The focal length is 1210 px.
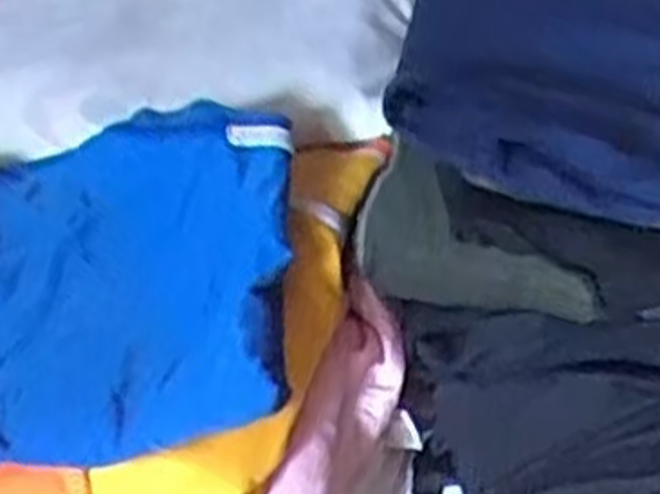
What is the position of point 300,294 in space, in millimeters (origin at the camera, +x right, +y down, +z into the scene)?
(-12, 20, 514)

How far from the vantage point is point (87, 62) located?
63.3cm

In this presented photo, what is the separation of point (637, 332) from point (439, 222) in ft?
0.305

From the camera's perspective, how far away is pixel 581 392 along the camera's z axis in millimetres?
495

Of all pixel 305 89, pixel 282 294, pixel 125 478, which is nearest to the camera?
pixel 125 478

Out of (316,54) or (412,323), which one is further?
(316,54)

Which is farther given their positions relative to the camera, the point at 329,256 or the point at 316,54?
the point at 316,54

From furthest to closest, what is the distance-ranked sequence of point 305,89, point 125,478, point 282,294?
1. point 305,89
2. point 282,294
3. point 125,478

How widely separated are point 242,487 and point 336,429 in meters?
0.065

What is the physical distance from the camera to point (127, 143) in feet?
1.815

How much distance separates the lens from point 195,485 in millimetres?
445

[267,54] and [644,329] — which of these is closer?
[644,329]

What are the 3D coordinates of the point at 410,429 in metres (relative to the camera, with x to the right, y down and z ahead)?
(0.037, 0.084, 0.548)

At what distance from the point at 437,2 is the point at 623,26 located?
0.294 ft

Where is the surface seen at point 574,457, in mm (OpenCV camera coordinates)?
(102, 88, 498)

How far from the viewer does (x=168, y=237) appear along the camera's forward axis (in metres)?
0.510

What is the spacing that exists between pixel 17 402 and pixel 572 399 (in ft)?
0.728

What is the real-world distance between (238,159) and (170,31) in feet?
0.515

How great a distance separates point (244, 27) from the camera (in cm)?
65.8

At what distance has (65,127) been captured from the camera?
605 millimetres

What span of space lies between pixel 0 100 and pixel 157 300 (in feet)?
0.599

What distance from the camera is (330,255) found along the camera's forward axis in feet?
1.747

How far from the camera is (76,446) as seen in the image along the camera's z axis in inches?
17.77
